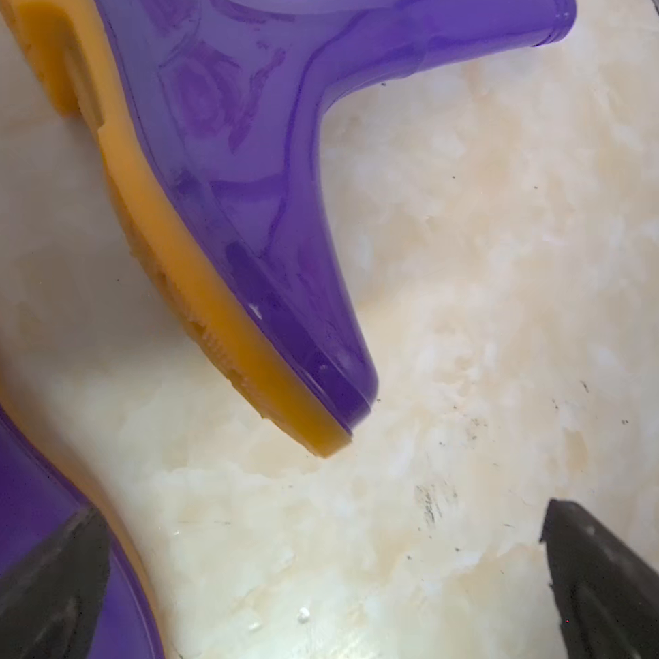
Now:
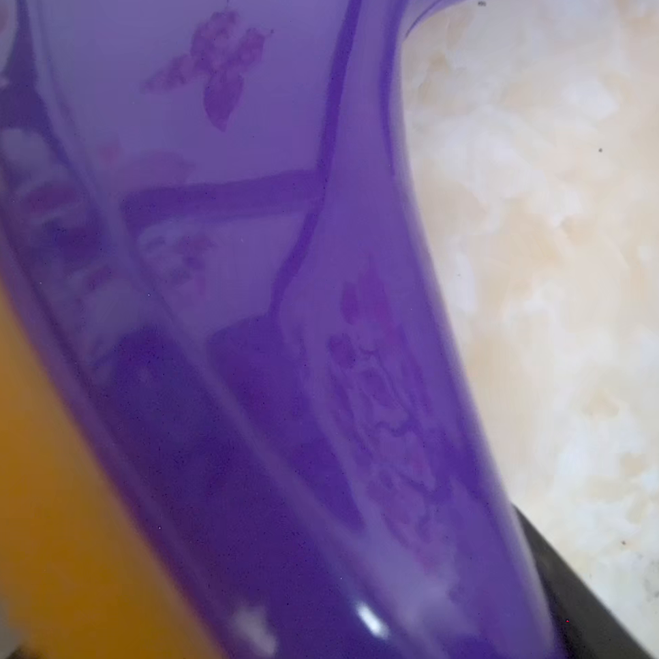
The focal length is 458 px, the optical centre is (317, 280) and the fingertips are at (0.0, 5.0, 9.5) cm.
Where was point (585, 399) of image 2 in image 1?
[436, 324]
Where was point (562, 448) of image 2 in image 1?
[420, 351]
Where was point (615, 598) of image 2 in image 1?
[447, 439]
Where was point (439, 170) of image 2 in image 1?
[352, 184]
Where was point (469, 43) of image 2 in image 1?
[375, 108]
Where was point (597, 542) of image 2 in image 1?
[439, 406]
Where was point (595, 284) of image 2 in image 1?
[446, 258]
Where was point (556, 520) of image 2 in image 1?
[414, 391]
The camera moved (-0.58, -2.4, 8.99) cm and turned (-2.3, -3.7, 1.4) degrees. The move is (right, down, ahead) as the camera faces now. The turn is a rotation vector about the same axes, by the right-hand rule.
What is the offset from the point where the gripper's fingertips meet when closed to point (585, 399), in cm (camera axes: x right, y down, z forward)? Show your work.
Match in image 1: (436, 324)
Lens distortion: small
Corrected for the turn = (436, 324) rotated by (2.3, 3.7, -1.4) degrees = (469, 303)
Disparity in x = 469 - 585 = -116 px
Pixels from centre = 469 - 317 = 152 px
Depth = (focal length * move right - pixels from centre * move ahead) / disparity = (458 * (-0.58) - 152 * 8.99) / (-116) = (-265.64 - 1366.48) / (-116) = -1632.12 / (-116) = 14.1 cm
Right of the camera: about 8.2 cm
Down from the camera: about 3.5 cm
Offset = (right, down, depth) - fingertips = (8.2, 3.5, 14.1) - (0.0, 5.0, 9.5) = (8.2, -1.5, 4.6) cm
Would the fingertips close on that exact spot? no
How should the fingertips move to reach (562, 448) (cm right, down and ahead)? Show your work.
Match in image 1: (420, 351)
Lens distortion: small
Corrected for the turn = (420, 351) rotated by (2.3, 3.7, -1.4) degrees = (452, 330)
Disparity in y = 330 - 448 = -118 px
Pixels from centre = 330 - 280 = 50 px
Depth = (focal length * move down - pixels from centre * move ahead) / disparity = (458 * (-2.4) - 50 * 8.99) / (-118) = (-1099.2 - 449.5) / (-118) = -1548.7 / (-118) = 13.1 cm
Right of the camera: about 7.0 cm
Down from the camera: about 4.5 cm
Offset = (right, down, depth) - fingertips = (7.0, 4.5, 13.1) - (0.0, 5.0, 9.5) = (7.0, -0.5, 3.6) cm
Would the fingertips close on that exact spot? no
